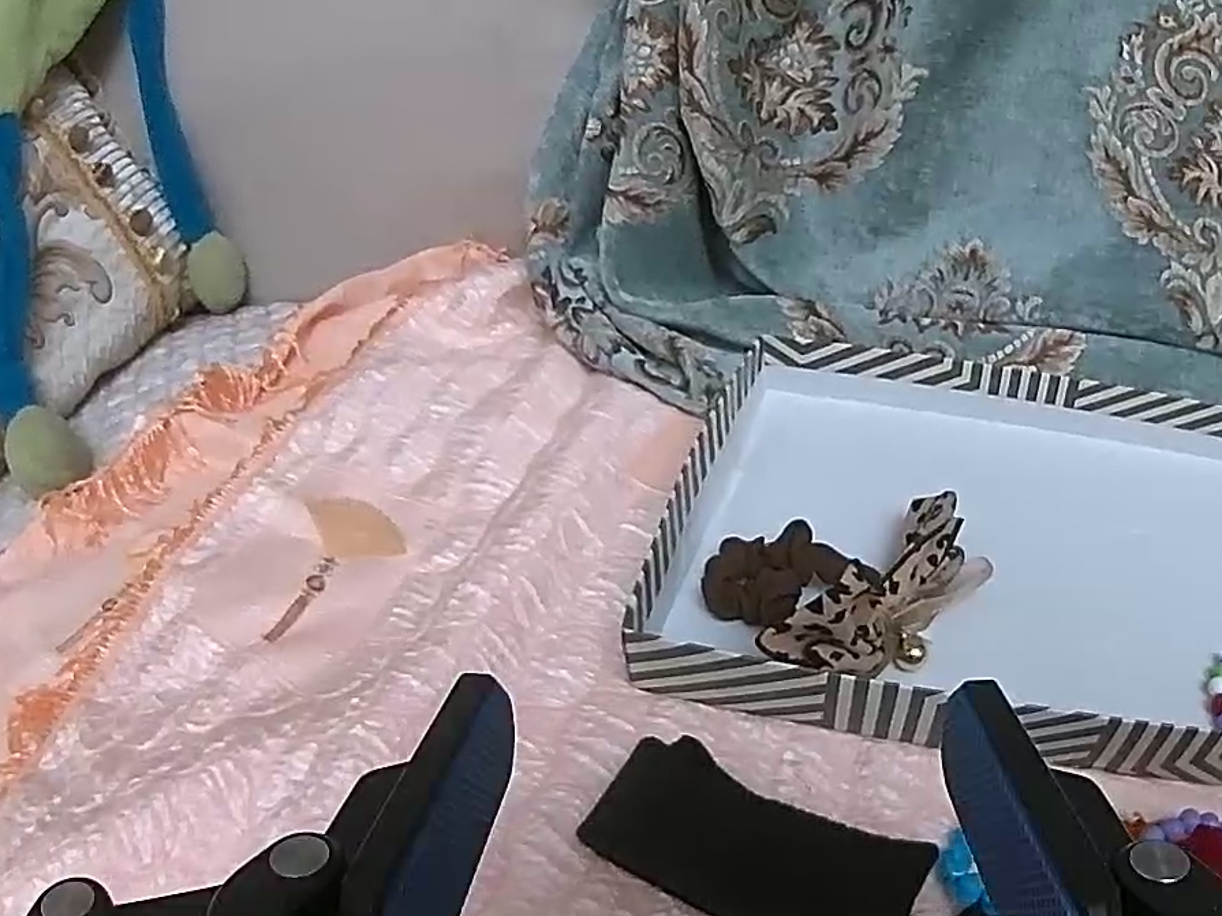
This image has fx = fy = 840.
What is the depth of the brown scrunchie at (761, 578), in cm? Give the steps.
Actual size ≈ 5.3 cm
Opposite edges: (710, 612), (813, 536)
Apparent size = sqrt((813 - 710)^2 + (612 - 536)^2) = 128 px
Distance from the camera = focal length * actual size / apparent size = 840 * 5.3 / 128 = 34.8 cm
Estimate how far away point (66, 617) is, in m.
0.348
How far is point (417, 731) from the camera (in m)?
0.279
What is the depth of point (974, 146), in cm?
48.5
